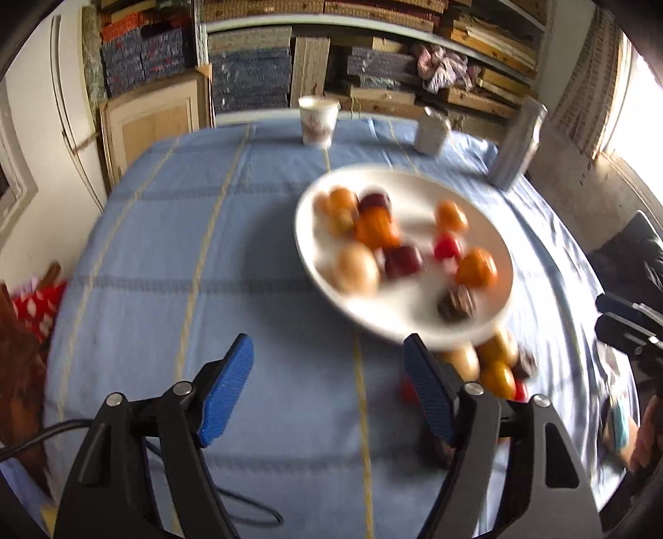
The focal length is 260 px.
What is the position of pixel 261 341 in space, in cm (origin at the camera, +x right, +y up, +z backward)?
(-5.8, -5.9, -21.1)

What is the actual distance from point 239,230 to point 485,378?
0.302m

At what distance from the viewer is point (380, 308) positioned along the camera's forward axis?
0.748 ft

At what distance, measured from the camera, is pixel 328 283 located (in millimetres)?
222

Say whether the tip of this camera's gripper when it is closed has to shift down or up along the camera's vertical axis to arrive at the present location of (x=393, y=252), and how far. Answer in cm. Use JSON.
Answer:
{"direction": "up", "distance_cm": 5.4}

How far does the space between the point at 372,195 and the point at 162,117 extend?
3.887 ft

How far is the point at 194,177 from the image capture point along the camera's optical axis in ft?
1.149

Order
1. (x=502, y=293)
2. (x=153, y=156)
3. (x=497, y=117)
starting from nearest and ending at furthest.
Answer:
1. (x=502, y=293)
2. (x=153, y=156)
3. (x=497, y=117)

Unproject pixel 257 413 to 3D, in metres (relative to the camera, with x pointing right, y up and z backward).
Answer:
(-0.056, -0.111, -0.174)

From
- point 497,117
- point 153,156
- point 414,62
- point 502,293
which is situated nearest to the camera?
point 502,293

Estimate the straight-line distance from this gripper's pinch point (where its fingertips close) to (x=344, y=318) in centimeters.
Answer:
10.1

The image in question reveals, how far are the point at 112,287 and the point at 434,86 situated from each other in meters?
1.379

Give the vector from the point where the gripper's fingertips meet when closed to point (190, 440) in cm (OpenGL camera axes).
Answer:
(-3.7, -1.0, 8.0)

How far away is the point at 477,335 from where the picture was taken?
185 mm

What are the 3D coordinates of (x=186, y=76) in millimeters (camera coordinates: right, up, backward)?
(-641, 892, -759)

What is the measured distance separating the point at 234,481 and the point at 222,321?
14.3cm

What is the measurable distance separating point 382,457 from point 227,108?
1408 mm

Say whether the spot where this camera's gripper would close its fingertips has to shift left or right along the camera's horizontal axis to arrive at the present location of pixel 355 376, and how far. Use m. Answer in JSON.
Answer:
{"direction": "right", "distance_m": 0.023}

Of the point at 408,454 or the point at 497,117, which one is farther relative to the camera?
the point at 497,117

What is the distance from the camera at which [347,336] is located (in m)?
0.220

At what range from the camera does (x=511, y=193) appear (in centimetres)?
41.5

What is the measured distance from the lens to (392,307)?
23.0 cm

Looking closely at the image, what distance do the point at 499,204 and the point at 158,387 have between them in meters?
0.561

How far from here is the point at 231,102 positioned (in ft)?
3.258

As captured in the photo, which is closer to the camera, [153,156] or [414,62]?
[153,156]

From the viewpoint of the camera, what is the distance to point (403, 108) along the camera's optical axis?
110.5 centimetres

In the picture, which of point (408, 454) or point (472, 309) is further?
point (472, 309)
